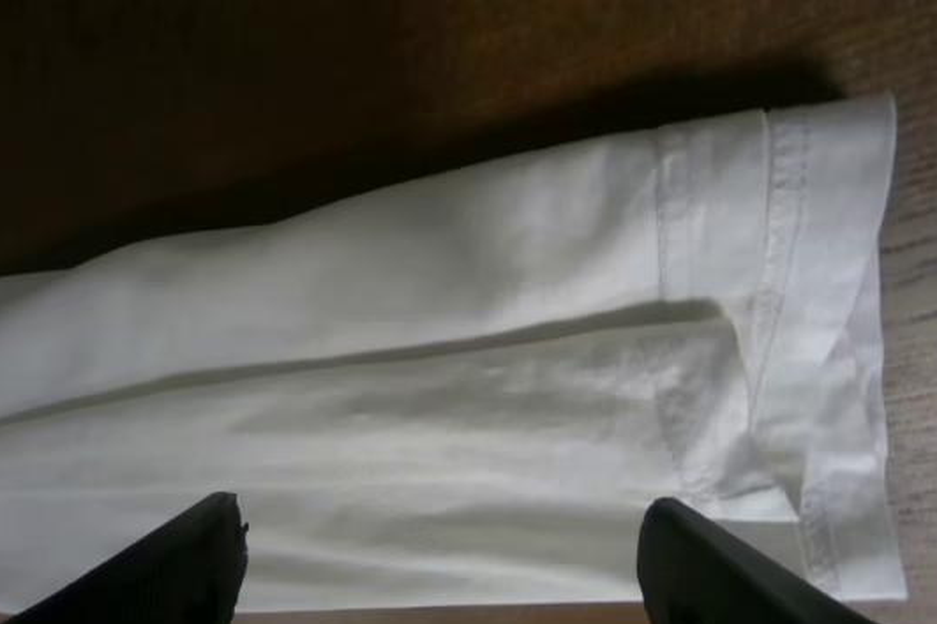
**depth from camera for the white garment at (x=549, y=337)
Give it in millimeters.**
143 mm

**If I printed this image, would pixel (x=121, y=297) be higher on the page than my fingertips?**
Yes

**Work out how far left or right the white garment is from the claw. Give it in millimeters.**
Right 27 mm

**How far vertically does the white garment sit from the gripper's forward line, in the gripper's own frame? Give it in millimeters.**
Up 6 mm

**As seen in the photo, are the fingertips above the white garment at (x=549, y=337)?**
No

